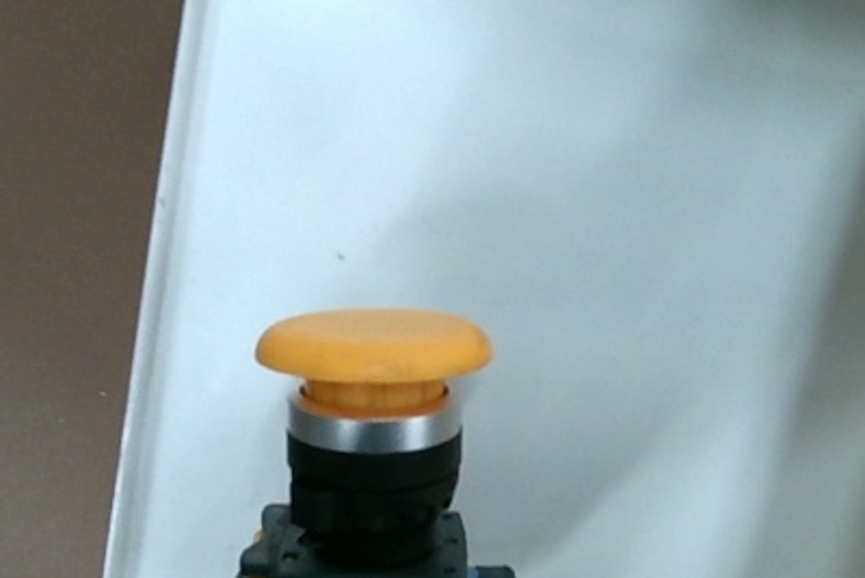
**Question:** Could you tell me how long the small yellow-capped push-button located at <364, 362> is in the real world?
**Answer:** I make the small yellow-capped push-button located at <364, 362> about 0.037 m.

